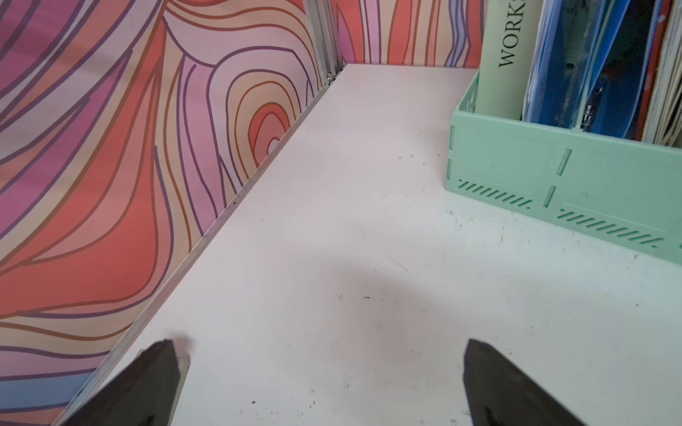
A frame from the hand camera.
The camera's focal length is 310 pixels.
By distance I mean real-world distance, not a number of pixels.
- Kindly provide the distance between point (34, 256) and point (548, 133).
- 0.412 m.
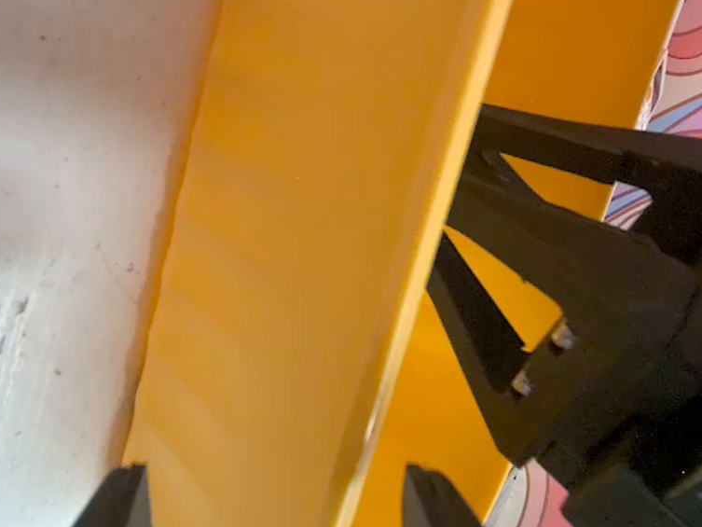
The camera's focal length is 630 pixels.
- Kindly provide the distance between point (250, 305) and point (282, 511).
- 0.034 m.
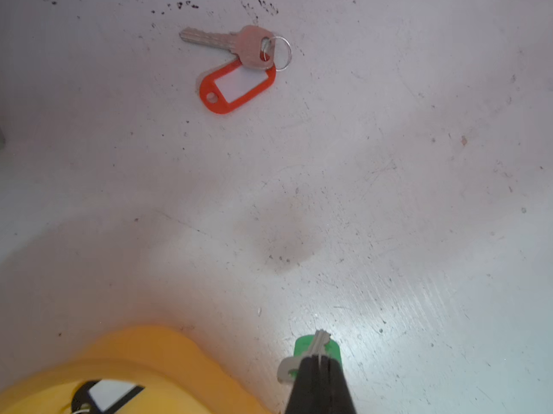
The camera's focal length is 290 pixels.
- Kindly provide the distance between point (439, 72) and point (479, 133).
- 0.052 m.
